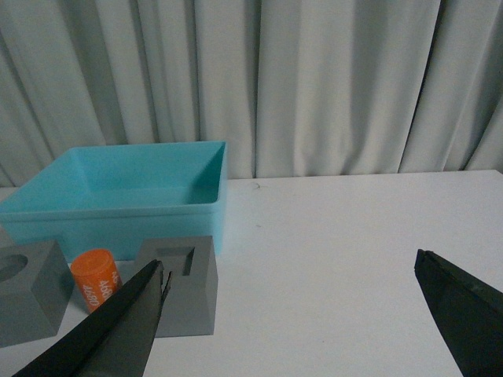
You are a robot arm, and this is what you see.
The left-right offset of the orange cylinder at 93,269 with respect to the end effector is one hundred ninety millimetres left.
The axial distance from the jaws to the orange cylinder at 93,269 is one hundred eighty-seven millimetres.
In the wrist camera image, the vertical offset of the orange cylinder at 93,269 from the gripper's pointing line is one hundred eighty-four millimetres down.
